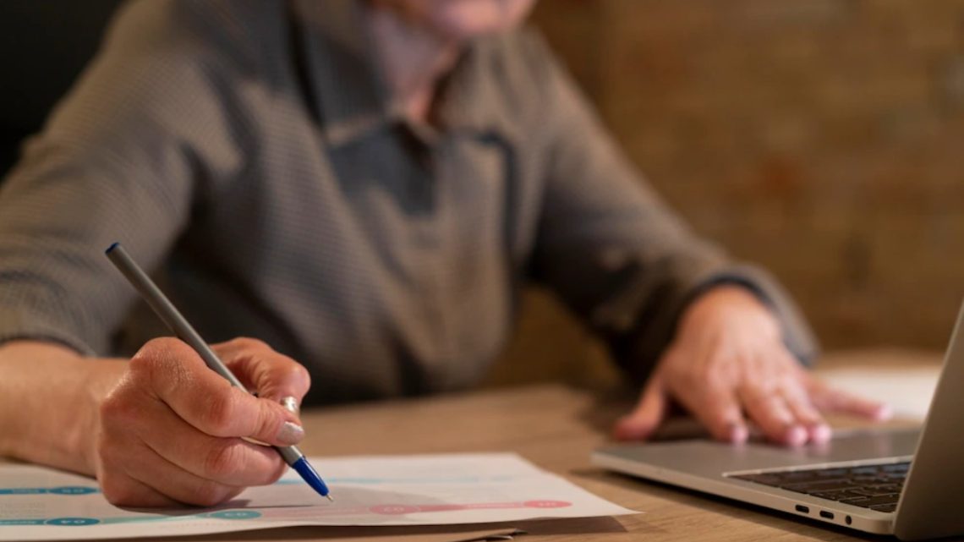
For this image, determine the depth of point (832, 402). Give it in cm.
about 117.1 centimeters

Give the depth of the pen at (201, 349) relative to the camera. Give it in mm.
about 785 millimeters

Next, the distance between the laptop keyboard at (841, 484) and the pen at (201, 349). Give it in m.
about 0.334 meters

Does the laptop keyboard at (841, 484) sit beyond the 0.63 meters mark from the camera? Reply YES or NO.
YES

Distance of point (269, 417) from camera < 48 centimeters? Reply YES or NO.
NO

